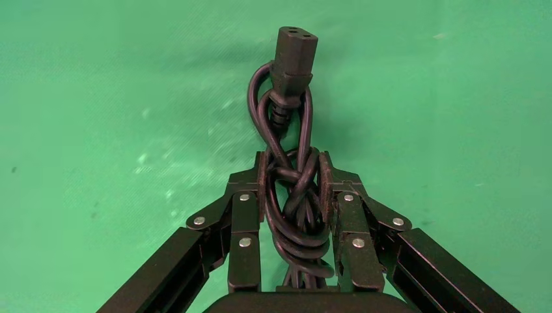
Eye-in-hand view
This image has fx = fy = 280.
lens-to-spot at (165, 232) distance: 0.21 m
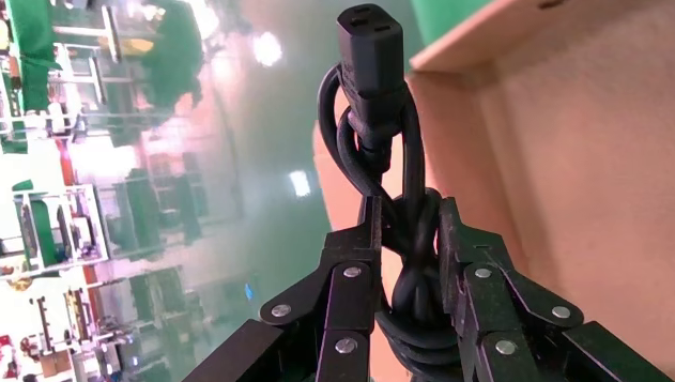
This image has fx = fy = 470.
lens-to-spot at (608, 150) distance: 0.24 m
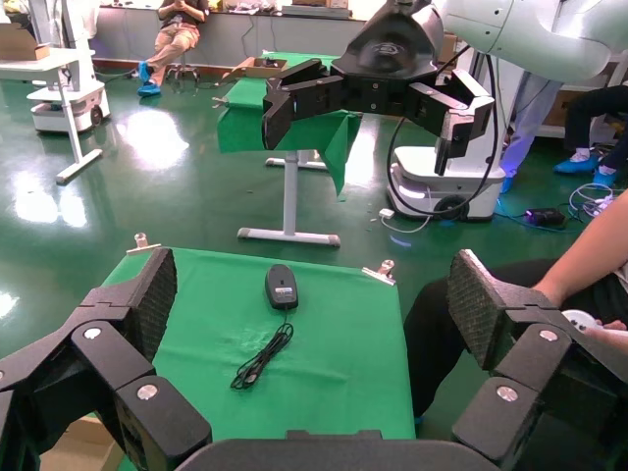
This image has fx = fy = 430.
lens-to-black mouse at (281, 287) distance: 0.81 m
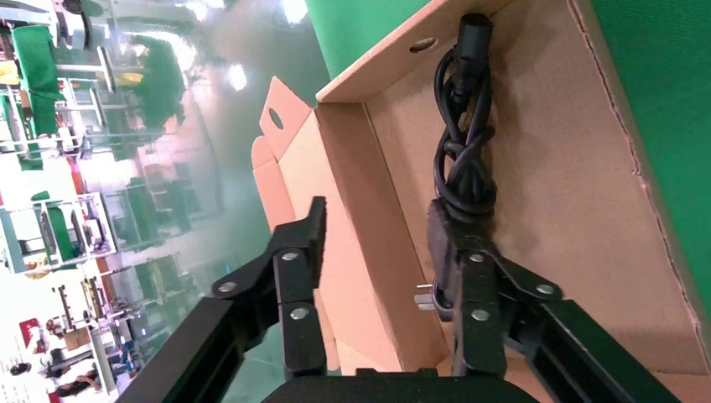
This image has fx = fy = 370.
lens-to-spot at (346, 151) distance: 0.29 m
